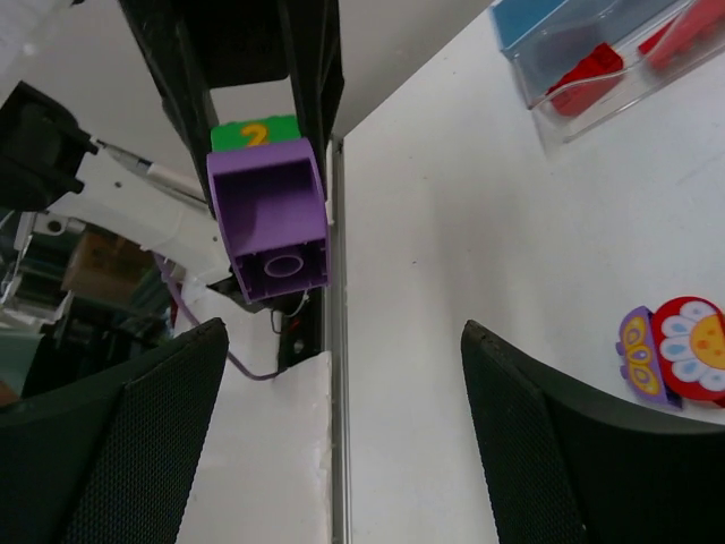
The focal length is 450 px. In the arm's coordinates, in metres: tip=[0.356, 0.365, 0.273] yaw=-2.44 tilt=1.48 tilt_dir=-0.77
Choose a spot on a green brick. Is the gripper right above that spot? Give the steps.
Green brick: at (228, 136)
Going straight down, the gripper lands at: (625, 441)
Error right in the image ~ -0.009 m
Error up in the image ~ 0.061 m
Image right, in the arm's axes = (cos(yaw), sin(yaw)) = (cos(-2.44), sin(-2.44)) = (-0.764, -0.645)
Image up, in the arm's axes = (-sin(yaw), cos(yaw)) = (0.645, -0.764)
Move = error right * image right + error up * image up = -0.009 * (-0.764, -0.645) + 0.061 * (0.645, -0.764) = (0.046, -0.041) m
New position = tip + move = (0.356, 0.365) + (0.046, -0.041) = (0.402, 0.324) m
Distance to move = sqrt(0.046**2 + (-0.041)**2) = 0.062 m
Lined up (within 0.02 m)? 0.062 >= 0.02, so no
